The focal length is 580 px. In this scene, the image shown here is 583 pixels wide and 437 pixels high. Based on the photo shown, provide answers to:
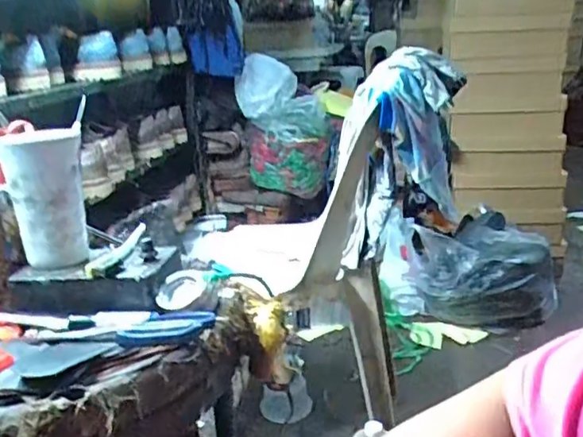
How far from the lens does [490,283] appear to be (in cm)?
158.5

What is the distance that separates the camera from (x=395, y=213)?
1.746 m

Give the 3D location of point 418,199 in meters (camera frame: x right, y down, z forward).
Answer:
(0.224, -0.033, 1.024)

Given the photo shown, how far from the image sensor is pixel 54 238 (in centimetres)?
60.7

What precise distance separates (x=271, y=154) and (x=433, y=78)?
39.27 inches

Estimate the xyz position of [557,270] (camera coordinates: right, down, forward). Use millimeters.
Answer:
(887, 173, 1929)

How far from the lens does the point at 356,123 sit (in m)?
1.039

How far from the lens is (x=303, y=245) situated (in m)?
1.258

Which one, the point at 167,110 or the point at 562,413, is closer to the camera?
the point at 562,413

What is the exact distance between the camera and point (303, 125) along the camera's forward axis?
71.69 inches

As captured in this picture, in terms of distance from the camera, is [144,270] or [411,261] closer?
[144,270]

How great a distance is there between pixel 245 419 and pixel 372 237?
0.474m

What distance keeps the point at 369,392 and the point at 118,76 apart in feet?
2.934

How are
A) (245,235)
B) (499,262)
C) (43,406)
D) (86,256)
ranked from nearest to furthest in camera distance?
(43,406)
(86,256)
(245,235)
(499,262)

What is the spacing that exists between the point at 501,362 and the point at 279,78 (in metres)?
1.067

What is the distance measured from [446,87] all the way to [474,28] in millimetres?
882

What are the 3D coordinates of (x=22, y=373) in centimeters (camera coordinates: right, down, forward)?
(-21.2, 12.2, 45.7)

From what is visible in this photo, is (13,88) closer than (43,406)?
No

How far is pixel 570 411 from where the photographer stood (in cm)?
25.3

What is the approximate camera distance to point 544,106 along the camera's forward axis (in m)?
1.803

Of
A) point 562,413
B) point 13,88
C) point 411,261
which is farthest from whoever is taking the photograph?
point 411,261

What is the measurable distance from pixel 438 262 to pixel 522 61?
69.6cm

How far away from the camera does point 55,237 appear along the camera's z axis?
0.606 metres
